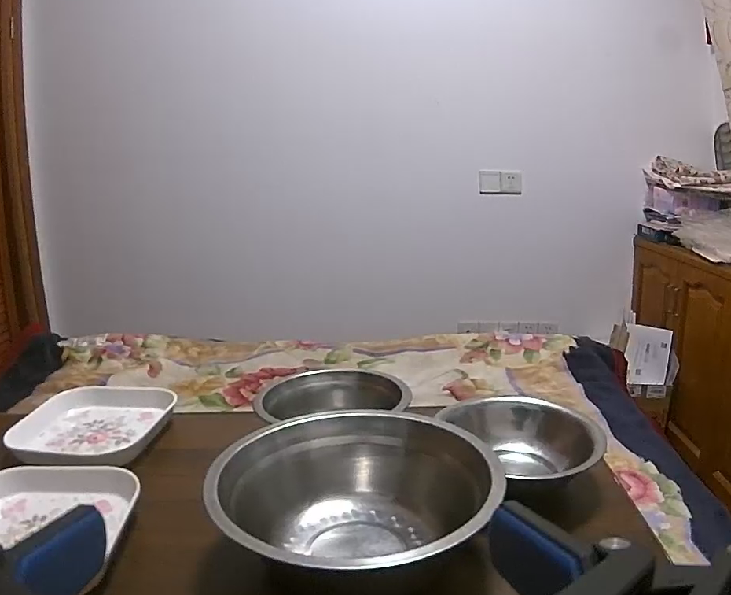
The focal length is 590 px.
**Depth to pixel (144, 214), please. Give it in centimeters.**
227.0 cm.

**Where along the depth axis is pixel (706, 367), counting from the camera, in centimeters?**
167.1 cm.

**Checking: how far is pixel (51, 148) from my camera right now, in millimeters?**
2209 mm.

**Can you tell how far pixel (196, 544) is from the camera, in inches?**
13.3 in.

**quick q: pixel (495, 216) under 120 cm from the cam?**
No.

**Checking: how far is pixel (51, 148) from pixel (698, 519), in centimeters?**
257.2 cm.

